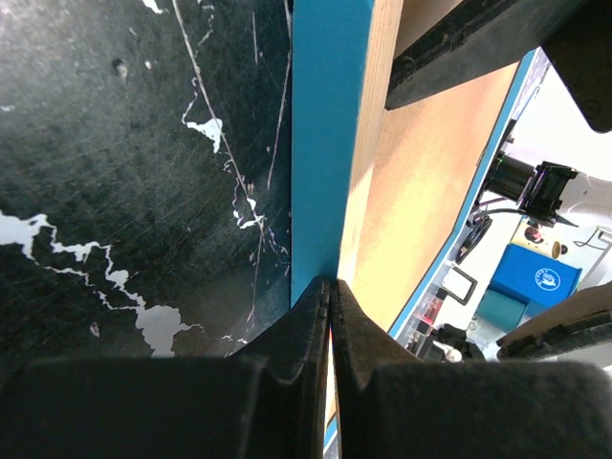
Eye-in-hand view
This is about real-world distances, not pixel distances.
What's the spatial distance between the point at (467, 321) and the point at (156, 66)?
Estimated: 105.0 inches.
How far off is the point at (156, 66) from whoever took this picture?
The camera is 2.8 inches from the point at (156, 66).
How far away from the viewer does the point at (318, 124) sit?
The camera is 4.1 inches from the point at (318, 124).
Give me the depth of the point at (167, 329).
Looks like 4.2 inches.
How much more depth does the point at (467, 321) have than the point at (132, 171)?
I'd say 94.0 inches.
